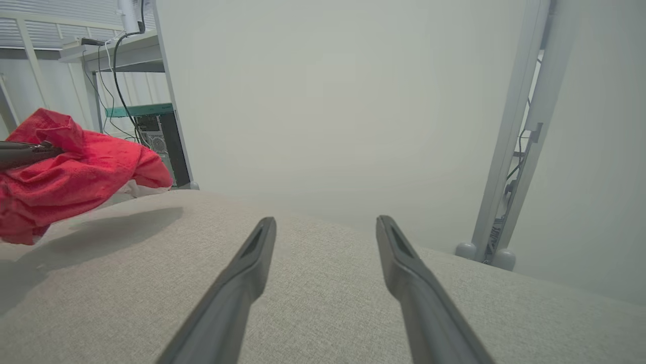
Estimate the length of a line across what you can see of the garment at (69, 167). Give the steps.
Real span ≈ 12.1 cm
Endpoints: (45, 109), (87, 211)
Span in pixels = √((87 - 45)² + (211 - 109)²) = 110 px
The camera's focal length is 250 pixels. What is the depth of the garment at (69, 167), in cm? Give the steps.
Depth = focal length · real span / span in pixels = 250 · 12.1 / 110 = 27.5 cm
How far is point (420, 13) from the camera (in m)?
0.46
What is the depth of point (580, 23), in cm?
36.2
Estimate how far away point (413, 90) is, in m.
0.51
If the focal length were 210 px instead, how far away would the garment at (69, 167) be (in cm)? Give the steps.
Depth = focal length · real span / span in pixels = 210 · 12.1 / 110 = 23.1 cm
